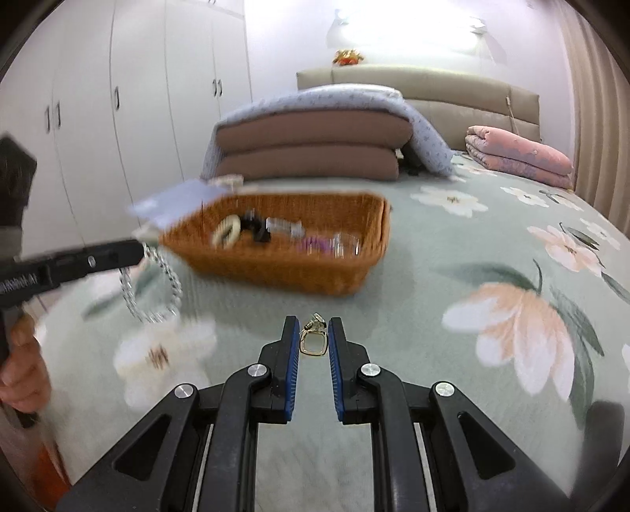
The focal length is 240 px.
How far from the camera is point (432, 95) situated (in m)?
1.200

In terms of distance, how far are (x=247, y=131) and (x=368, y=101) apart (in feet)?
1.247

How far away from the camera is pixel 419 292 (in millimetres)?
246

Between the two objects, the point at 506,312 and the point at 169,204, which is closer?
the point at 506,312

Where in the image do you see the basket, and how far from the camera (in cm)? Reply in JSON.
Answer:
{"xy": [276, 272], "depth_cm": 24.5}

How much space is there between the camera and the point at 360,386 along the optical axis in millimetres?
74

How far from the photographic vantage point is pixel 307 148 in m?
0.664

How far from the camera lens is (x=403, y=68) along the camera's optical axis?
1177 mm

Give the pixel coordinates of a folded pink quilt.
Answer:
(517, 155)

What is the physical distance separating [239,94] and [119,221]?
142.2 cm

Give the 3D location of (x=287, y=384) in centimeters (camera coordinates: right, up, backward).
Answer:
(-0.9, -4.1, -7.4)

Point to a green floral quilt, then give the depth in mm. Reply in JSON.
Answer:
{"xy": [493, 244], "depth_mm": 314}

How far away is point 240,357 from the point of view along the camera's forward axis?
197mm

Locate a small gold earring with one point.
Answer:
[312,341]

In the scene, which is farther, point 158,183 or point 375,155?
point 158,183

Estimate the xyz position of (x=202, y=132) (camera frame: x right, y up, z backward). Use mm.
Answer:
(-767, 893, -1360)

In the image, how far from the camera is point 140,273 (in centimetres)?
32.9

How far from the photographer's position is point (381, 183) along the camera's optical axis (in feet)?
2.038

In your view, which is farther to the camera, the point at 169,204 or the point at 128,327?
the point at 169,204

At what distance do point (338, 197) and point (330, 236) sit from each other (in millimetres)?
63

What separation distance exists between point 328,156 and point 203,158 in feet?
3.924

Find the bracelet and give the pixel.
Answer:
(157, 284)
